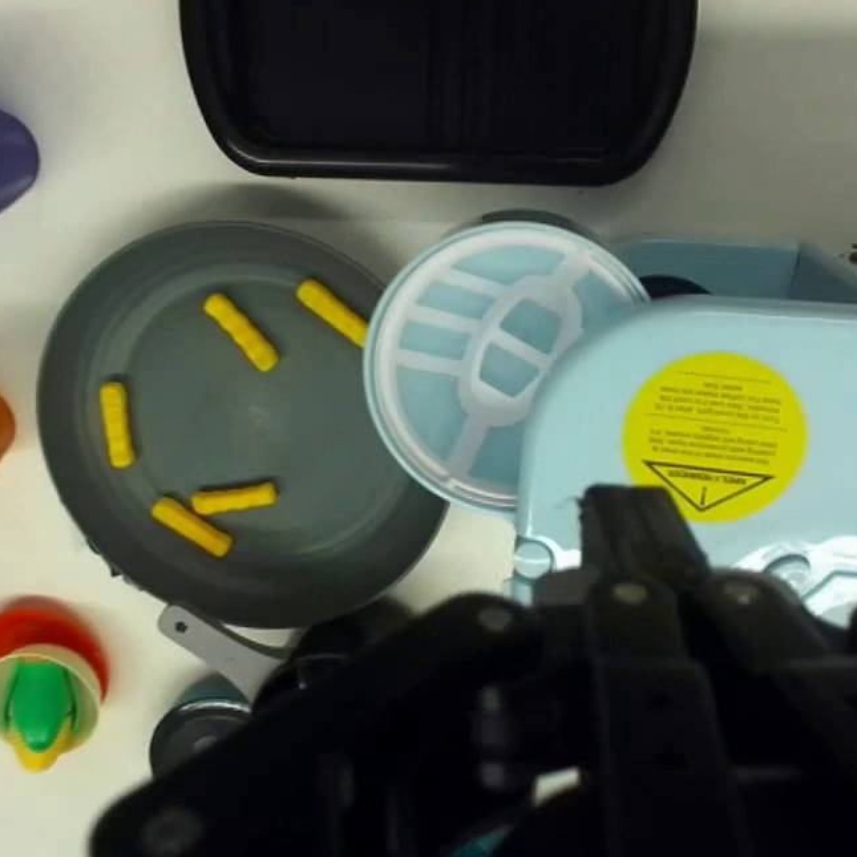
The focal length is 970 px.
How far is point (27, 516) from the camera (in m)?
0.649
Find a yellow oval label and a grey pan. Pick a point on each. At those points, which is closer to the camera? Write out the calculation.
Yellow oval label: pixel (714, 425), depth ≈ 35.4 cm
Grey pan: pixel (235, 425), depth ≈ 60.4 cm
Compare the depths: 35.4 < 60.4
Closer to the camera: yellow oval label
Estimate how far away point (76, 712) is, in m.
0.654
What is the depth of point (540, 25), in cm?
50.0
